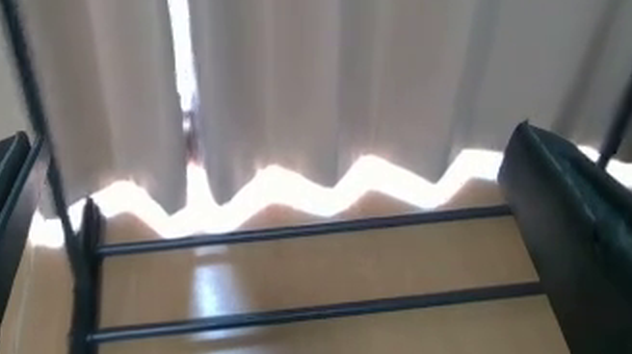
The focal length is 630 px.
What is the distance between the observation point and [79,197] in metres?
1.033

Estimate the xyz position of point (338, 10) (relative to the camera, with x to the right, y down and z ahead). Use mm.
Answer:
(27, -229, 876)

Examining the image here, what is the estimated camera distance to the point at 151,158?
989mm

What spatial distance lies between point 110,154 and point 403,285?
0.515 metres

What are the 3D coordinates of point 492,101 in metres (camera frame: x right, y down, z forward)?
(0.282, -0.125, 1.080)

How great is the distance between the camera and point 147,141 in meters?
0.967

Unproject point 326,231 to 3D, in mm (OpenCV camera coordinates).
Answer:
(13, 91, 1059)

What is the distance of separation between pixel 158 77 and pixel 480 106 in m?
0.531

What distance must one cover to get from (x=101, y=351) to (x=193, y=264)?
0.658 feet

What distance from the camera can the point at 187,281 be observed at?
97.2cm

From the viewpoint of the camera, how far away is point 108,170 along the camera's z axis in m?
1.036

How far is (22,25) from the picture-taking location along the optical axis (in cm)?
61.9

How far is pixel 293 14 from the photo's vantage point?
2.917 ft

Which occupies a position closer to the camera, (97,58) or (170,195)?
(97,58)

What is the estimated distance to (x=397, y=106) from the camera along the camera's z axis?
1.042 metres

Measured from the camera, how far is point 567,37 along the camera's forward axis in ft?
3.296

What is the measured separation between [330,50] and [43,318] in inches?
23.03

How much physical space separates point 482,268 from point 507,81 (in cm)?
29.9

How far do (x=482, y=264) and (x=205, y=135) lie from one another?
0.480 meters

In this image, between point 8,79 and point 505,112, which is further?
point 505,112
